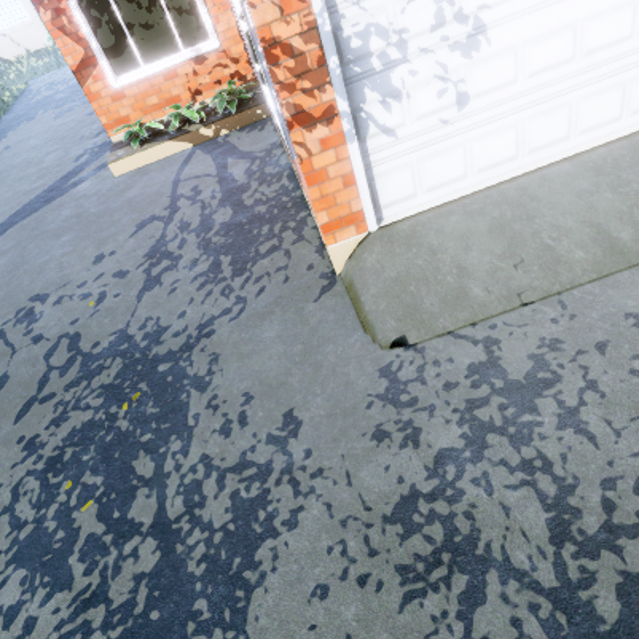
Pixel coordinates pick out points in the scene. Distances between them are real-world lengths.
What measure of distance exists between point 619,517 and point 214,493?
261 cm

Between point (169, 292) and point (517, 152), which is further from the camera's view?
point (169, 292)

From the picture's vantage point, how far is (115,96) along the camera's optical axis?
9296mm

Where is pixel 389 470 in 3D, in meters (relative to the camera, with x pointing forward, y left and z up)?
(3.40, -0.48, -1.04)

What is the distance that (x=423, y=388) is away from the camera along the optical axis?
3844 mm

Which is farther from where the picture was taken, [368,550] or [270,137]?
[270,137]

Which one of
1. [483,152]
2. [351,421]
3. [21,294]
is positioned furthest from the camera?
[21,294]

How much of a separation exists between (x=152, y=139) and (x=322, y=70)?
6088 mm

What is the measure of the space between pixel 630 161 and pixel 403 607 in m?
4.27

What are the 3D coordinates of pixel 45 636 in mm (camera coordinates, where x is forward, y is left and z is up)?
(3192, 1813, -2102)

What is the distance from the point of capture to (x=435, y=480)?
10.7 ft

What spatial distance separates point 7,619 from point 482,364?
3.85 metres

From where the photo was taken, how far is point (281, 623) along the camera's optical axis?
2.85 meters

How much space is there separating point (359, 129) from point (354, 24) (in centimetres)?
76

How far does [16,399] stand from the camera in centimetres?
520

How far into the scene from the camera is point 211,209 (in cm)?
711

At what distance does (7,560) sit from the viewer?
3734 mm

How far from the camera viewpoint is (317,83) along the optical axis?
409 cm

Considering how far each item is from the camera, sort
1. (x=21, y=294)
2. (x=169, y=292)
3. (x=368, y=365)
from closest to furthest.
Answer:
(x=368, y=365) < (x=169, y=292) < (x=21, y=294)

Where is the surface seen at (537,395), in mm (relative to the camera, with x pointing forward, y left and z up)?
(3516, -1513, -544)

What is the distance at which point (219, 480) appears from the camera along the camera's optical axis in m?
3.74

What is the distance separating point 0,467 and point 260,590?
295 cm
